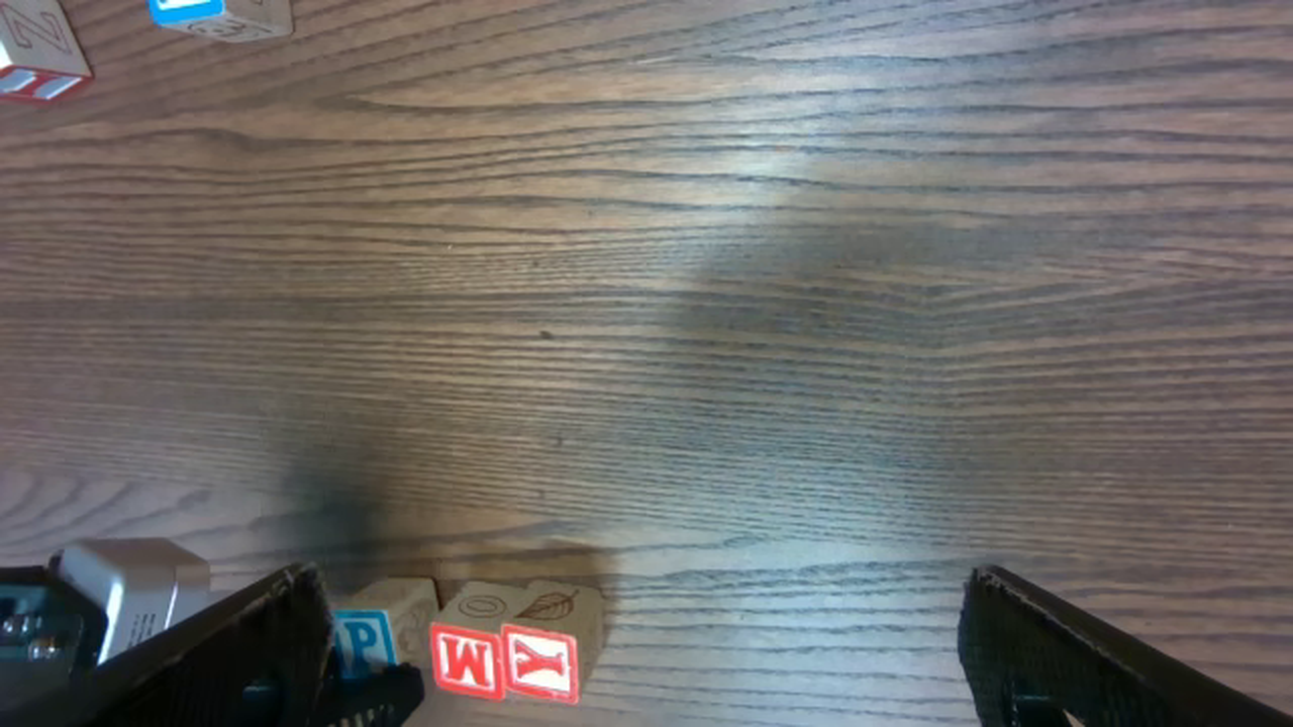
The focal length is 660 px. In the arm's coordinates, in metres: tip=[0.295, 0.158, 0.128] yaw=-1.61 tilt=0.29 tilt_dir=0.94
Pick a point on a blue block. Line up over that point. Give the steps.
Blue block: at (366, 645)
Spot straight below the gripper: (739, 360)
Gap right in the image ≈ -0.138 m
Gap up in the image ≈ -0.120 m
Image right, in the arm's axes = (cos(yaw), sin(yaw)) = (cos(-1.61), sin(-1.61)) = (-0.039, -0.999)
Image up, in the arm's axes = (-sin(yaw), cos(yaw)) = (0.999, -0.039)
Move = gap right × image right + gap up × image up = -0.138 × (-0.039, -0.999) + (-0.120) × (0.999, -0.039) = (-0.114, 0.143) m
Goal = tip + move = (0.295, 0.158) + (-0.114, 0.143) = (0.181, 0.301) m
Distance to move = √((-0.114)² + 0.143²) = 0.183 m
Lined up before the move (within 0.02 m)? 0.183 ≥ 0.02, so no
